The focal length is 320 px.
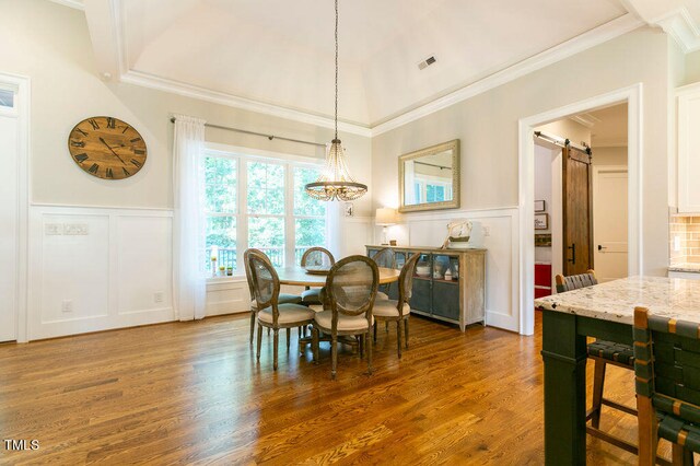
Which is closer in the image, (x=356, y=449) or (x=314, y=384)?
(x=356, y=449)

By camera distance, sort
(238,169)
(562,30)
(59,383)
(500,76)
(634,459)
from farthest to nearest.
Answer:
1. (238,169)
2. (500,76)
3. (562,30)
4. (59,383)
5. (634,459)

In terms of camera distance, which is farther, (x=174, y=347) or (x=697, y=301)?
(x=174, y=347)

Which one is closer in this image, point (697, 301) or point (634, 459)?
point (697, 301)

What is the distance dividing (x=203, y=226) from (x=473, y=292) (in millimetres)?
3628

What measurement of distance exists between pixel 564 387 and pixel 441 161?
3862 mm

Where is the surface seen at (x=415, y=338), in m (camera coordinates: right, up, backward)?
(0.73, -1.18, -3.61)

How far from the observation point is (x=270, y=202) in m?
5.13

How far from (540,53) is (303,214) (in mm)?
3800

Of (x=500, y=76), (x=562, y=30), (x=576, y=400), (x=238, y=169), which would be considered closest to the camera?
(x=576, y=400)

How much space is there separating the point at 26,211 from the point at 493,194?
5334 mm

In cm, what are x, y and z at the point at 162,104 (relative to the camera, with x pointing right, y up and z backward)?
(-246, 168, -424)

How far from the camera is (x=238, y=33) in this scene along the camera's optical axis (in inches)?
166

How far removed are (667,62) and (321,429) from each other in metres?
3.95

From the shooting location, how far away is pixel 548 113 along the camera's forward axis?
3525 millimetres

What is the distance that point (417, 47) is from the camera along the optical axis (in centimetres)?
439

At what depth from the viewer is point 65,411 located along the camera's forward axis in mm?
2105

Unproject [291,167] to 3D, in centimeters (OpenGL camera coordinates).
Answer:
(-95, 106, -528)

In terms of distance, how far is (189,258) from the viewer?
14.0 feet

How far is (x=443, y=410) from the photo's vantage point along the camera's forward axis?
213 centimetres

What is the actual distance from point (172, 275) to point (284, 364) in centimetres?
234

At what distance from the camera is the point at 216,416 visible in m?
2.07

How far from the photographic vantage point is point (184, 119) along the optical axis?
169 inches
